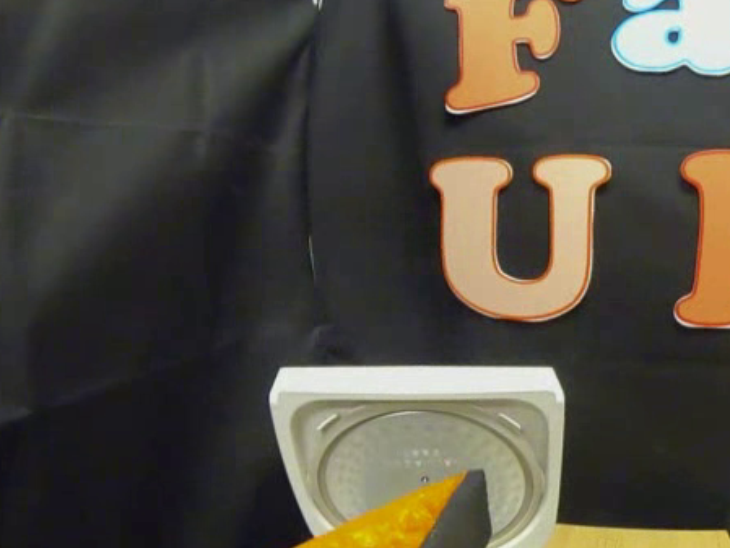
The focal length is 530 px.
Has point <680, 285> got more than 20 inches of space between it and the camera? Yes
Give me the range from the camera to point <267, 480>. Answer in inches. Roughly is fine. 37
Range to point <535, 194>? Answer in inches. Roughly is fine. 32
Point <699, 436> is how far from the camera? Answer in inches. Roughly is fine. 26
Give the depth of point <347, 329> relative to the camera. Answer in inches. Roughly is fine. 43
